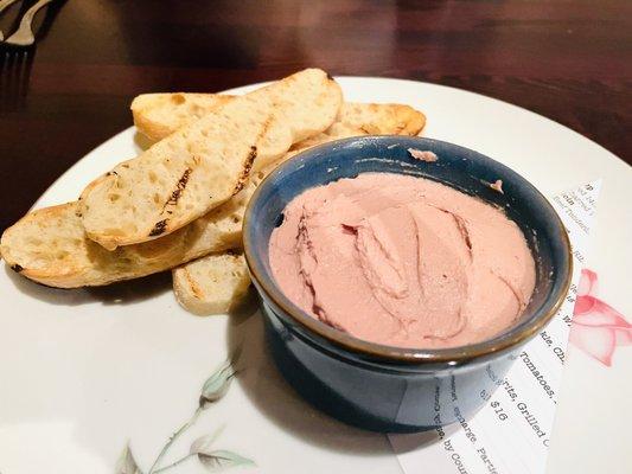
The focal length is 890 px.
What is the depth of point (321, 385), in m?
0.26
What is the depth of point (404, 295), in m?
0.26
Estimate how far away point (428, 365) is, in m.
0.24
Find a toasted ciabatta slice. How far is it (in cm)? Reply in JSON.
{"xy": [200, 104], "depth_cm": 36.0}
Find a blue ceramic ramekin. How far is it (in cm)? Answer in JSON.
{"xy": [397, 369], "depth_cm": 24.0}
